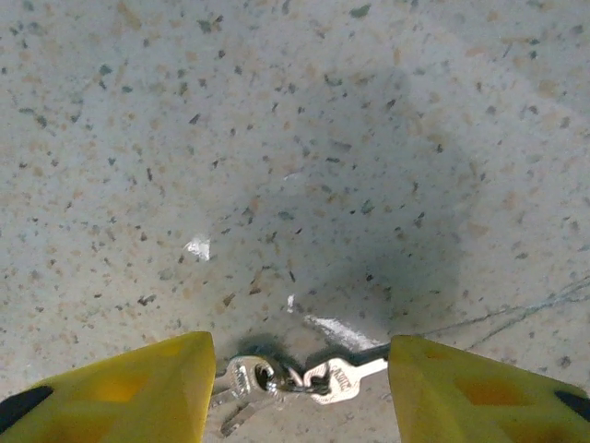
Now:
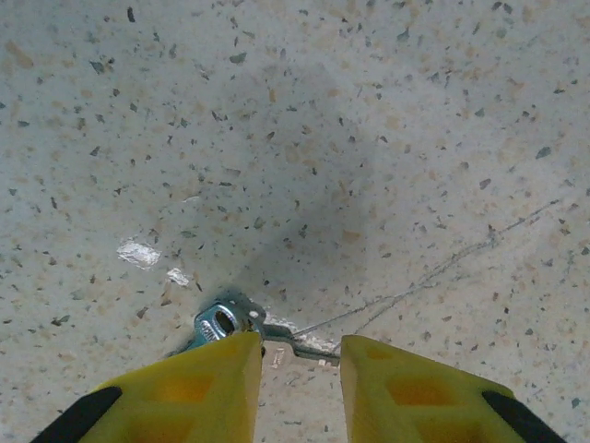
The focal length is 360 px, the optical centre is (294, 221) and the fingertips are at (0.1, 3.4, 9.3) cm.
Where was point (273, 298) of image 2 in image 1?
[375, 297]
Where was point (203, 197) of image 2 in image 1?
[305, 175]
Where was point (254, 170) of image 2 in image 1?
[368, 144]
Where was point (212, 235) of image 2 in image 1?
[312, 219]
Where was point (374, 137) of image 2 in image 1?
[521, 107]
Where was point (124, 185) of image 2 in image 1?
[222, 158]
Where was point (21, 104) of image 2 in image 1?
[127, 69]
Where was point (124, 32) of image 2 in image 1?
out of view
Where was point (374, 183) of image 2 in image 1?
[515, 165]
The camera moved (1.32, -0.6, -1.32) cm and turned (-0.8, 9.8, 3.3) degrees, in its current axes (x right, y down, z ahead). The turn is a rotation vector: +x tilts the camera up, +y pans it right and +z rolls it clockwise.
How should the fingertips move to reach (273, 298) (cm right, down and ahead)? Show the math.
Same point in image 1: (375, 297)
Lens distortion: small
Corrected for the turn = (375, 297) rotated by (0.8, -9.8, -3.3) degrees = (316, 287)
Parallax in x = 316 - 273 = 43 px
Pixels from centre = 316 - 294 = 22 px
Depth = (focal length * move right - pixels from centre * move ahead) / parallax = (360 * 1.32 - 22 * (-1.32)) / 43 = (475.2 - (-29.04)) / 43 = 504.24 / 43 = 11.7 cm
Right of the camera = (x - centre x) * depth / focal length = (273 - 294) * 11.7 / 360 = -0.7 cm
Down from the camera = (y - centre y) * depth / focal length = (298 - 221) * 11.7 / 360 = 2.5 cm
From the fingertips = (right, down, depth) - fingertips = (-0.7, 2.5, 11.7) - (0.1, 3.4, 9.3) = (-0.8, -0.9, 2.4) cm
Would closing now pinch that exact spot? no
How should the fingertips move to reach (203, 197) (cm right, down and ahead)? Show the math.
Same point in image 1: (305, 175)
Lens distortion: small
Corrected for the turn = (305, 175) rotated by (0.8, -9.8, -3.3) degrees = (240, 171)
Parallax in x = 240 - 203 = 37 px
Pixels from centre = 240 - 294 = -54 px
Depth = (focal length * move right - pixels from centre * move ahead) / parallax = (360 * 1.32 - (-54) * (-1.32)) / 37 = (475.2 - 71.28) / 37 = 403.92 / 37 = 10.9 cm
Right of the camera = (x - centre x) * depth / focal length = (203 - 294) * 10.9 / 360 = -2.8 cm
Down from the camera = (y - centre y) * depth / focal length = (197 - 221) * 10.9 / 360 = -0.7 cm
From the fingertips = (right, down, depth) - fingertips = (-2.8, -0.7, 10.9) - (0.1, 3.4, 9.3) = (-2.9, -4.1, 1.6) cm
Would closing now pinch that exact spot? no
